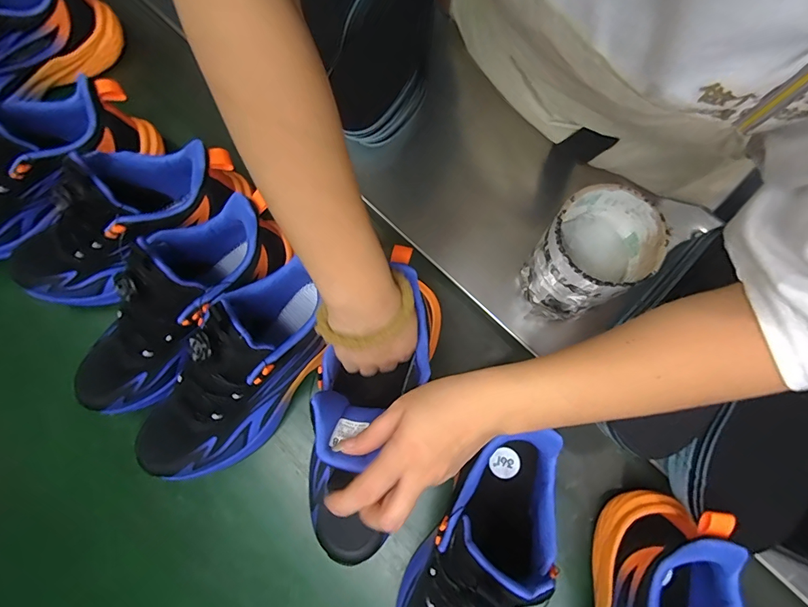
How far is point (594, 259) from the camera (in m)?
0.335
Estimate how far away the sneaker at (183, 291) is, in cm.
39.7
